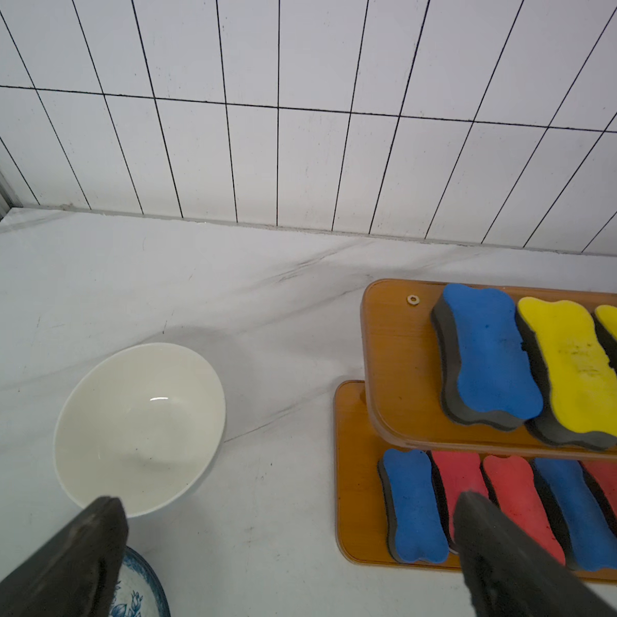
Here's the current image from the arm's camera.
### Measure how far the blue eraser is from the gripper's fingertips. (in centimetres) Format: JSON
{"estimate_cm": 12.5}

### how much do we translate the arm in the plane perpendicular to the gripper's axis to target the blue-patterned dish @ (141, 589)
(in centimetres) Format: JSON Positive means left and down.
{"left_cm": 8.7, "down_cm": 15.9}

### how far forward must the claw go to be level with the white bowl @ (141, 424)
(in centimetres) Format: JSON
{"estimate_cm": 16.2}

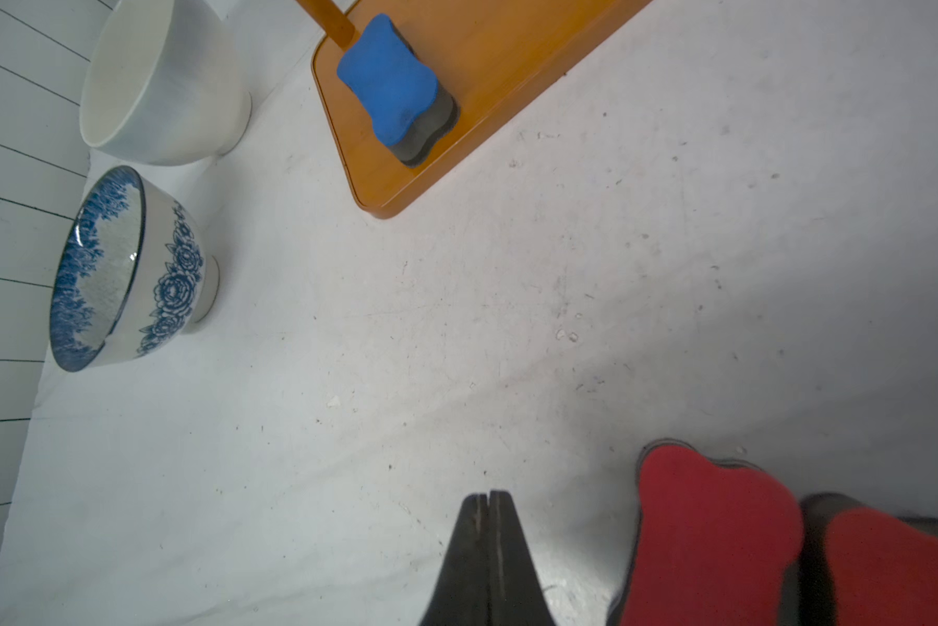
### Measure how far the patterned bowl @ (162, 282) is from the gripper's fingertips. (in centimetres) Format: JSON
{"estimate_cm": 22.6}

### how much do we translate the arm in the plane perpendicular to the gripper's axis to target the white bowl @ (162, 86)
(in centimetres) Format: JSON Use signs: + is left and down.
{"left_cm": 19.5, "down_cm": -10.8}

### how far forward must the claw go to be level with the white bowl @ (162, 86)
(in centimetres) Format: JSON
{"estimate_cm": 17.8}

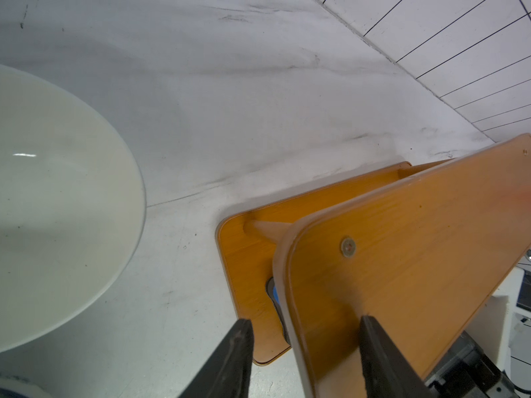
### Measure how far the top board @ (417, 259) is from the gripper's fingertips. (in centimetres) Format: JSON
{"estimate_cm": 6.5}

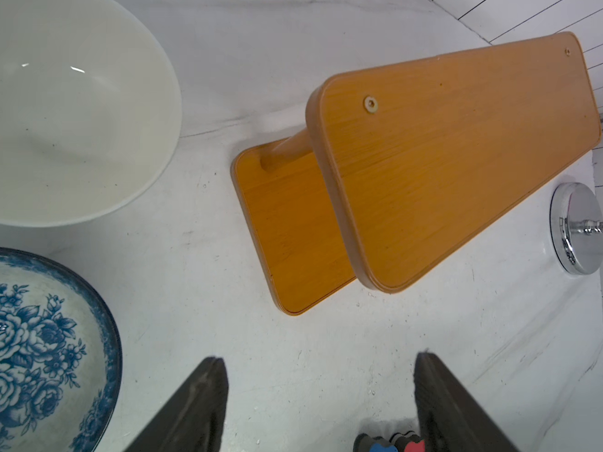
### Measure how far the plain white bowl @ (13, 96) is from the gripper's fingertips. (in centimetres) Format: JSON
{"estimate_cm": 22.8}

